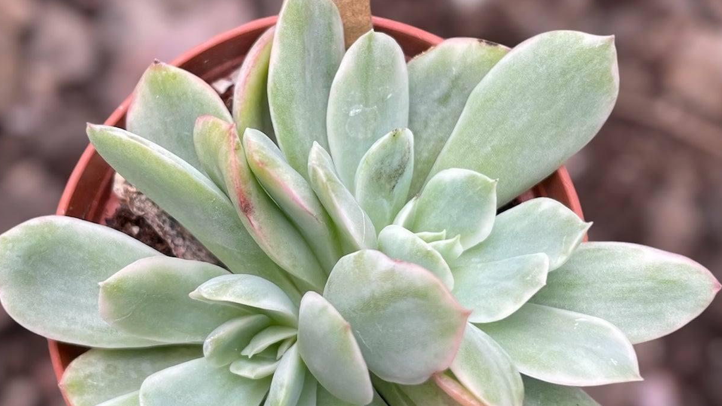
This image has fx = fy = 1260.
- How far from the camera would you say the terracotta pot is?
- 25.6 cm.
